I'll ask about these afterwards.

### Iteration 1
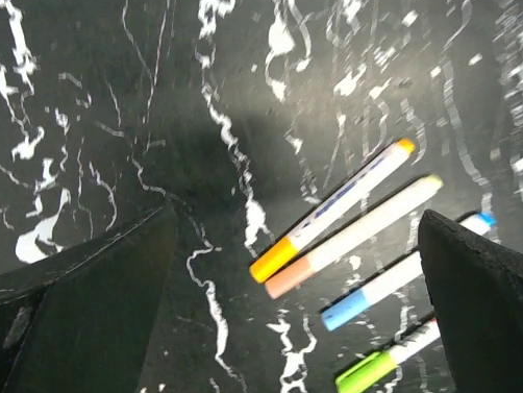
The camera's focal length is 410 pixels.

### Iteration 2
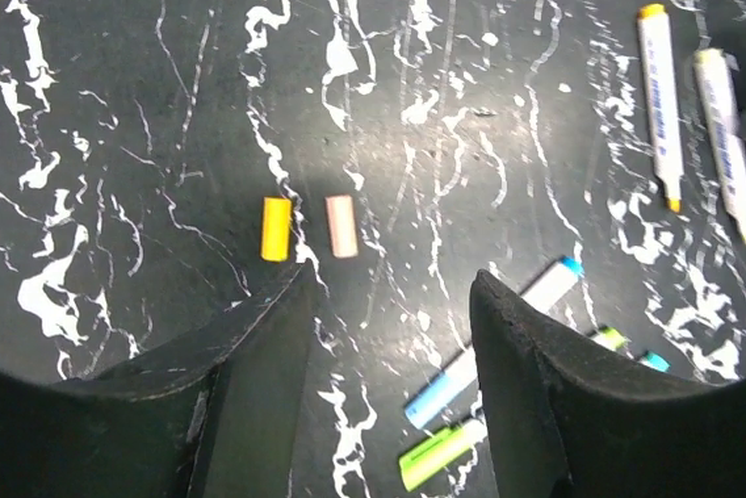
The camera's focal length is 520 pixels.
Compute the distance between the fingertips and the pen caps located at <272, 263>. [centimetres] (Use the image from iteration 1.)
10.3cm
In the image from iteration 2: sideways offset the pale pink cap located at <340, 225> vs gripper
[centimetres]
left: 2.7cm
